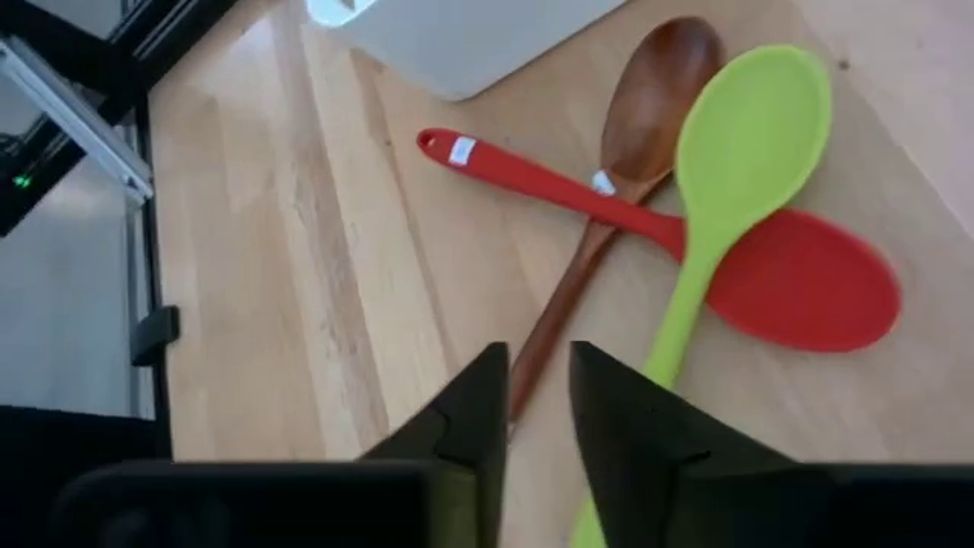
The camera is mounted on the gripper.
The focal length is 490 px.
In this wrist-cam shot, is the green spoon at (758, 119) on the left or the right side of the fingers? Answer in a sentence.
I'm going with right.

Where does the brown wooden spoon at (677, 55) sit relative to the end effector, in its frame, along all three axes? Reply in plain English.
6.4 centimetres right, 7.0 centimetres up and 11.5 centimetres forward in the hand's frame.

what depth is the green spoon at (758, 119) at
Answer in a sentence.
It's 16.3 centimetres away.

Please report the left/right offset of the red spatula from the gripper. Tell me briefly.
9.2 centimetres right, roughly.

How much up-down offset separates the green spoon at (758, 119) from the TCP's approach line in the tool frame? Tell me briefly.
Around 4.8 centimetres up, I think.

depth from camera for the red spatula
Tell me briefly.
15.9 centimetres from the camera.

